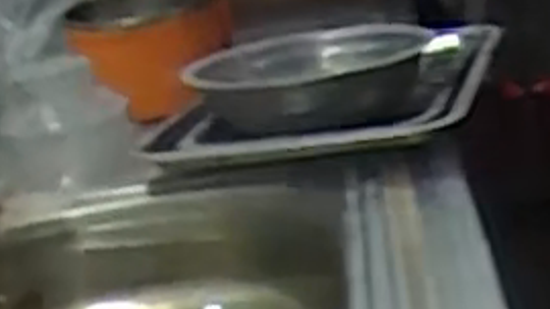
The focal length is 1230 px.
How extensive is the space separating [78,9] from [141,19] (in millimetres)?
71

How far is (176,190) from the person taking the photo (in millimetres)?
944

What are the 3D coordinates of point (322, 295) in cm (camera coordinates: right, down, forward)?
(3.4, 10.0, 88.6)

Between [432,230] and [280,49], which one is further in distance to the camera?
[280,49]

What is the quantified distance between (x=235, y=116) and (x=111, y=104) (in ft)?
0.36

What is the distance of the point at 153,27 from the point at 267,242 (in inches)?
10.46

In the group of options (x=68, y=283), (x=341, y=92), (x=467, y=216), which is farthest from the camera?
(x=68, y=283)

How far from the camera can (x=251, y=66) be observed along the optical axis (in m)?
1.06

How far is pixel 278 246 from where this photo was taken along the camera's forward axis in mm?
966

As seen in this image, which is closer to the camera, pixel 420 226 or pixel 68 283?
pixel 420 226

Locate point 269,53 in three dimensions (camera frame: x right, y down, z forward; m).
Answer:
(-0.004, -0.086, 1.055)

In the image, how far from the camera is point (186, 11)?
3.688ft

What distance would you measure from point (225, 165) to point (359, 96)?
0.12 m

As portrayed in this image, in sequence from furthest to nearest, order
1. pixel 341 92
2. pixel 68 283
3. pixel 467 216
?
pixel 68 283, pixel 341 92, pixel 467 216

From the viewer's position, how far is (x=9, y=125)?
39.63 inches

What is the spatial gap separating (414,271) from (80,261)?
0.33 m

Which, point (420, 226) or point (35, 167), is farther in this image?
point (35, 167)

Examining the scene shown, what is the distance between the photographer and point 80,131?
3.278 ft

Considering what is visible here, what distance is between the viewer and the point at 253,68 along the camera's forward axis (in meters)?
1.07

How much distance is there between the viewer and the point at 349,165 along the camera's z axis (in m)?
0.89

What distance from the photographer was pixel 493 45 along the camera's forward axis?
1.10 metres

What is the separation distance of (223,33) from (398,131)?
1.105 feet

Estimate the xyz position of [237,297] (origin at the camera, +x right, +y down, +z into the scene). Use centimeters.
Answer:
(-2.5, 9.9, 87.0)
